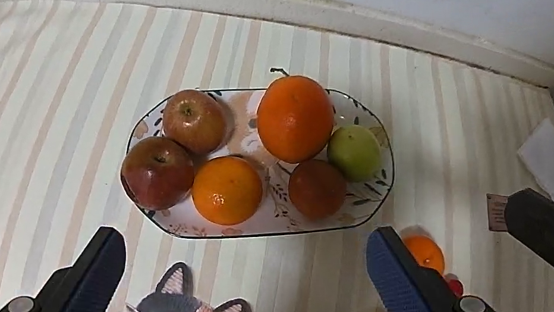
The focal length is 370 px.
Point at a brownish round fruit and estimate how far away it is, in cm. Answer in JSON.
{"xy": [315, 187], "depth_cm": 32.2}
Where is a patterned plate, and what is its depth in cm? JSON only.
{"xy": [276, 217], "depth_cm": 35.1}
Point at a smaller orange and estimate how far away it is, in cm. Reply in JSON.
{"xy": [424, 249], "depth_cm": 30.9}
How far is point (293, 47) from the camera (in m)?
0.466
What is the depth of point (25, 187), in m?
0.358
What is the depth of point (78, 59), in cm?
43.9
